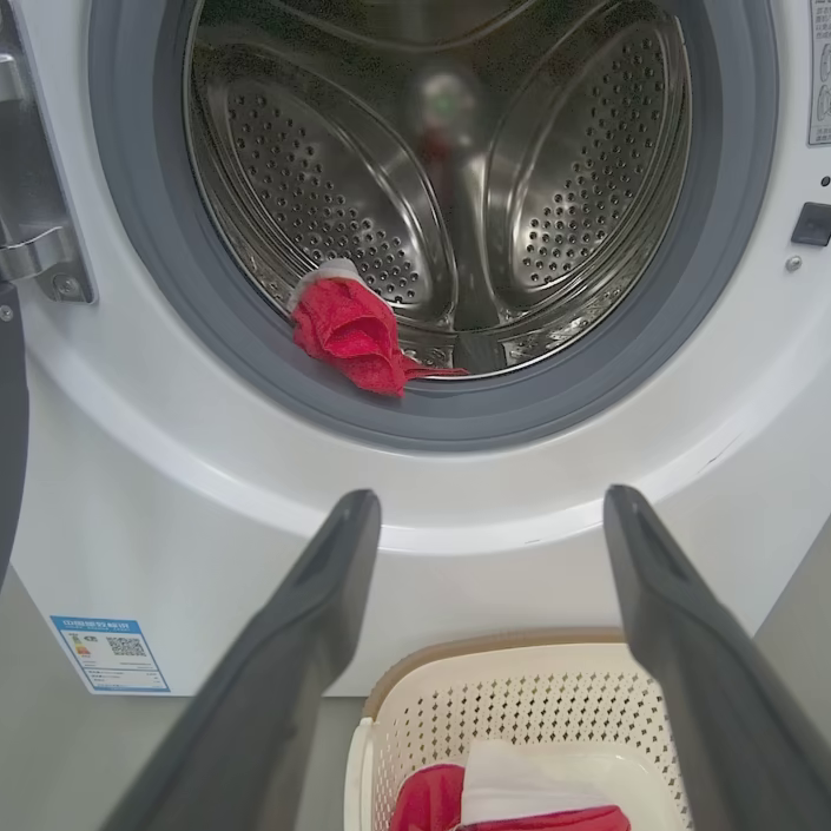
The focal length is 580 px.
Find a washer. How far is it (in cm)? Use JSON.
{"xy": [660, 198], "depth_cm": 30.2}
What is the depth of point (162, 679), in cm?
46.2
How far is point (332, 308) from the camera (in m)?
0.343
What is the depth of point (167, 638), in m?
0.433
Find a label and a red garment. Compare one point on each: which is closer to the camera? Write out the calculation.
Label: pixel (105, 640), depth ≈ 43.6 cm
Red garment: pixel (345, 320), depth ≈ 34.0 cm
Comparison: 34.0 < 43.6
Closer: red garment
